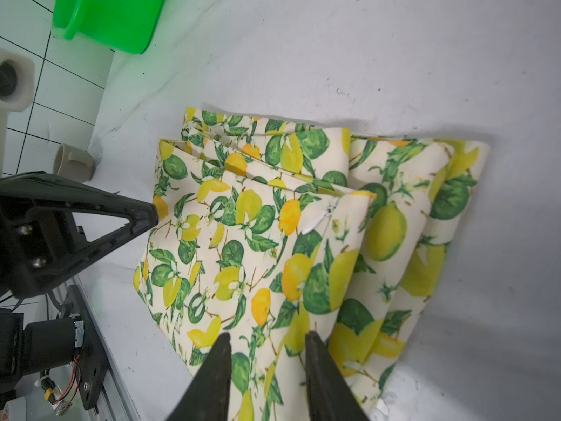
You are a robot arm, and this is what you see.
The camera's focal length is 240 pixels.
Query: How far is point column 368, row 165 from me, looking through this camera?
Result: Maybe 13.1 centimeters.
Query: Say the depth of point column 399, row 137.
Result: Estimated at 13.8 centimeters.
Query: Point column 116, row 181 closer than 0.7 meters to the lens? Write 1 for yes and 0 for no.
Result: 1
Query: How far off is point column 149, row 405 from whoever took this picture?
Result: 23.8 centimeters.
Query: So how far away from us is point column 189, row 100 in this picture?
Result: Looks like 27.6 centimeters.
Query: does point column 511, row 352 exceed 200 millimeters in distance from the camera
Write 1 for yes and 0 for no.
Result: 0
